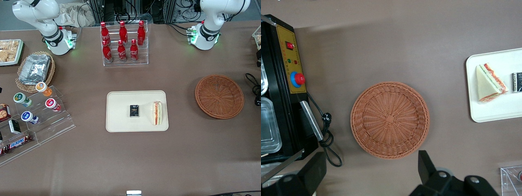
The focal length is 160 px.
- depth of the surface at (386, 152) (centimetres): 62
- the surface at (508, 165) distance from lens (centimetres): 65
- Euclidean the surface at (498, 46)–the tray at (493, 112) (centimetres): 26
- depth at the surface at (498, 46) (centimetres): 60
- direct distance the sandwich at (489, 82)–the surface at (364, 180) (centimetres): 62
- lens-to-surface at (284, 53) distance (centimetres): 52
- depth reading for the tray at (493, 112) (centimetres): 63
